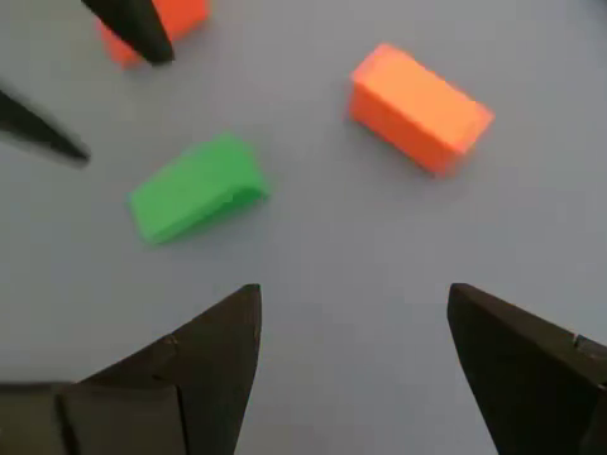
Question: Find the depth of point (x=73, y=293). In millimeters, please. A rough figure will do.
Answer: 192

Question: I'd like the distance from the camera to the salmon block @ (x=419, y=106). In millimeters, please. A rough figure will do.
Answer: 192

Question: What is the depth value of point (x=465, y=238)? In millimeters, please. A rough figure will do.
Answer: 205

Question: how far apart point (x=73, y=293) and point (x=490, y=279)
In millimeters, please. A rough figure will do.
Answer: 199

Question: Looking at this photo, is point (x=551, y=368) or point (x=367, y=137) farther from where the picture was taken?
Answer: point (x=367, y=137)

Question: does point (x=490, y=279) sit further than 320 mm away from the lens
Answer yes or no.
Answer: no

Question: In this photo, does point (x=235, y=405) lie less than 40 mm from the point the shot was taken from? Answer yes or no.
Answer: no

